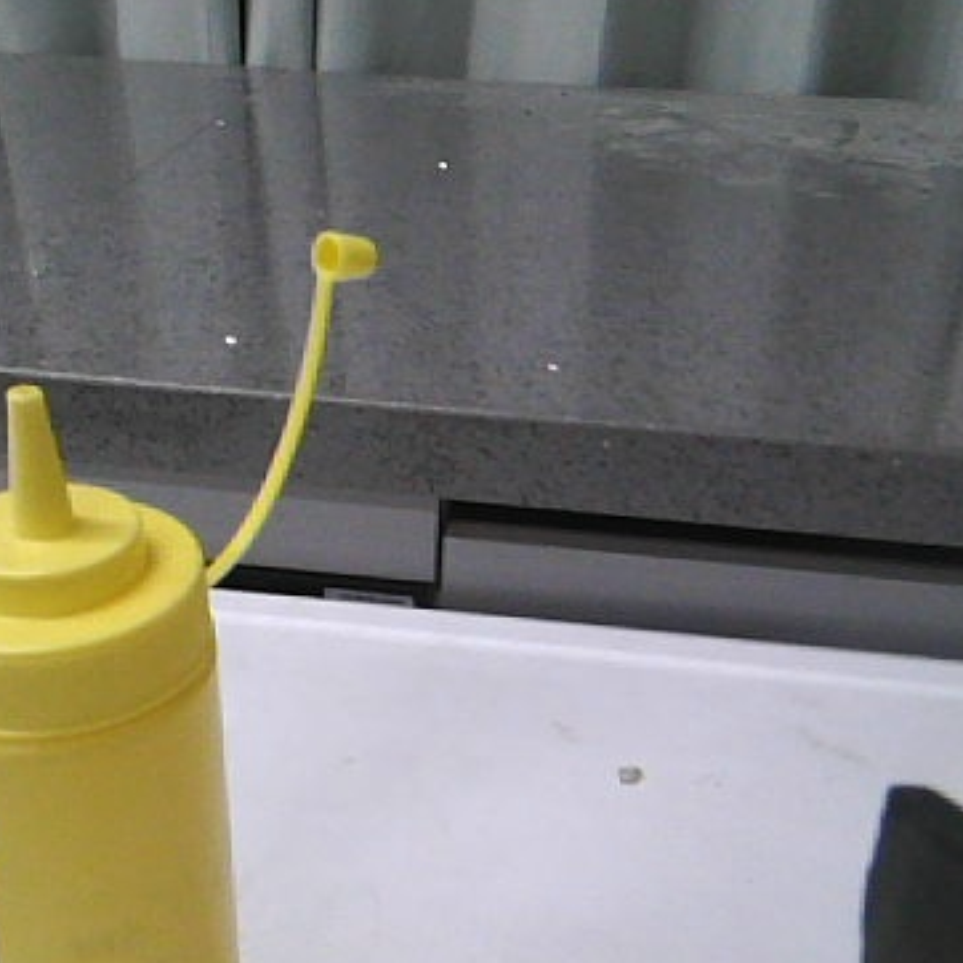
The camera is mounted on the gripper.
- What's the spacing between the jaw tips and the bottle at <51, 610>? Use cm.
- approximately 15.4 cm
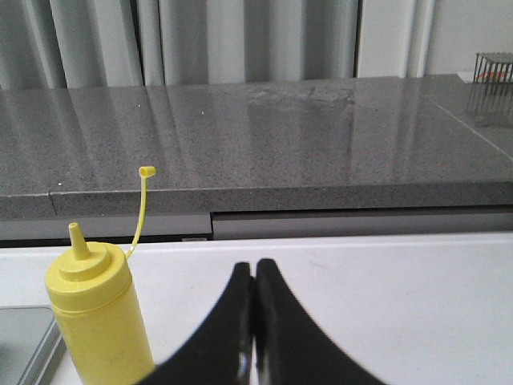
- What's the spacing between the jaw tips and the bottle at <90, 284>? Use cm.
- approximately 22.1 cm
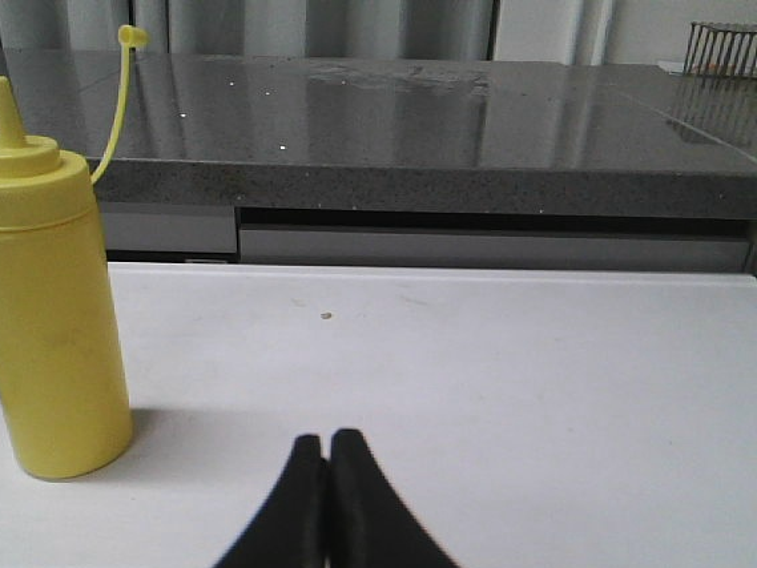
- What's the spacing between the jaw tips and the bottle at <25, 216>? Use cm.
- approximately 22.5 cm
